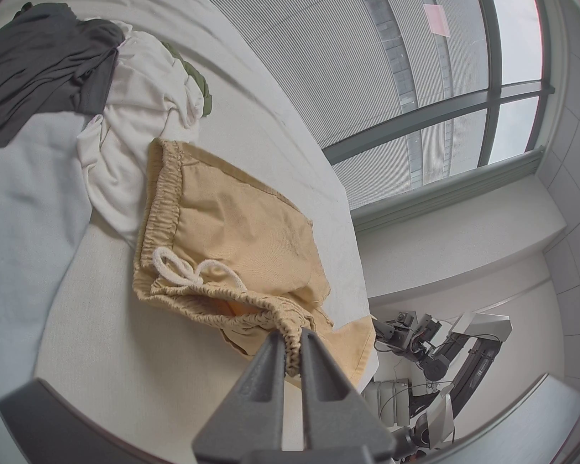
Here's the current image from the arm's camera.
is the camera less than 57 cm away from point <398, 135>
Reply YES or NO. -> NO
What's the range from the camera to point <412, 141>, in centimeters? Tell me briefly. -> The distance between the lens and point <412, 141> is 126.2 cm.
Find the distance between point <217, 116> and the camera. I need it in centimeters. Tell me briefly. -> Point <217, 116> appears at a camera distance of 31.5 cm.
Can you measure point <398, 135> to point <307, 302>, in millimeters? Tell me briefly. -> In the real scene, point <398, 135> and point <307, 302> are separated by 1417 mm, point to point.
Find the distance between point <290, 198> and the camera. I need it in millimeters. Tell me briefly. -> Point <290, 198> sits 501 mm from the camera.
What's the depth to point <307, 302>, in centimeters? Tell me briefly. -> From the lens, point <307, 302> is about 36.7 cm away.
